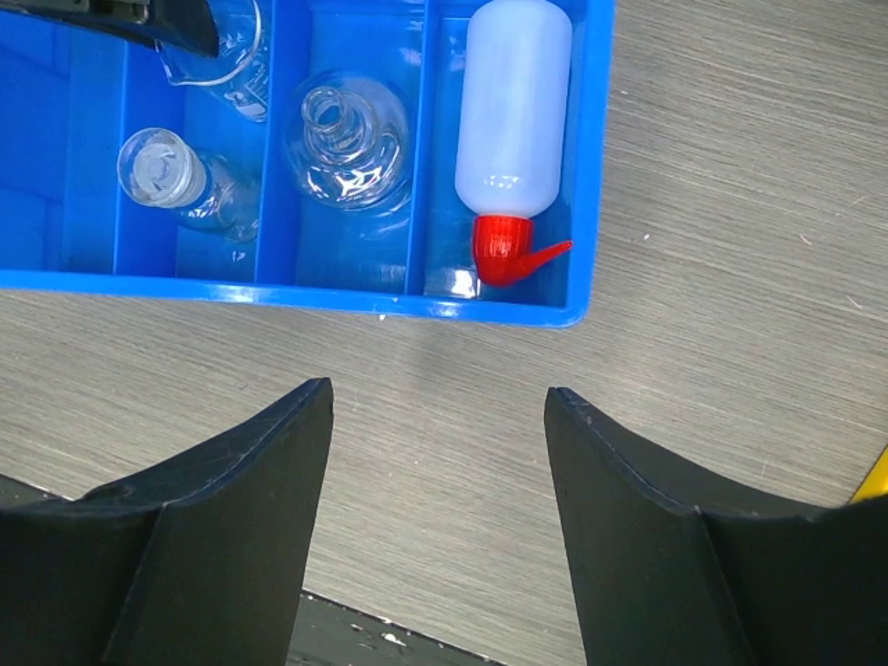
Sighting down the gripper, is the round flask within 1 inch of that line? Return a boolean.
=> False
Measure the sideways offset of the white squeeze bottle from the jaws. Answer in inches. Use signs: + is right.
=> +1.5
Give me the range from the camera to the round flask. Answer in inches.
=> 11.0
